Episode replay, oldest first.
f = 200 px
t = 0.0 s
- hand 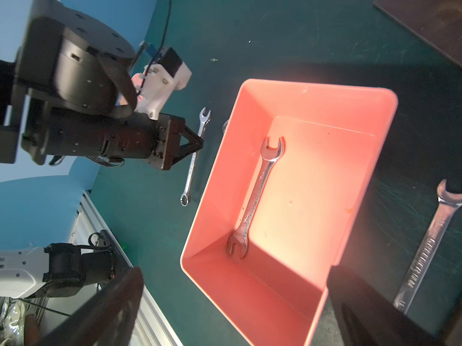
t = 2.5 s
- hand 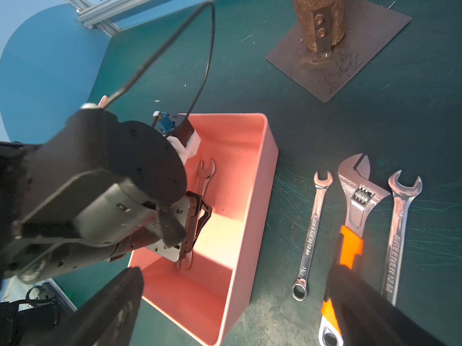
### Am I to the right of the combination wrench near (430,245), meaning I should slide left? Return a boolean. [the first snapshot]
False

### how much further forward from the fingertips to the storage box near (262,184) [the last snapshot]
6.0 in.

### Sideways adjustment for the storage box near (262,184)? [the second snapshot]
1.6 in right.

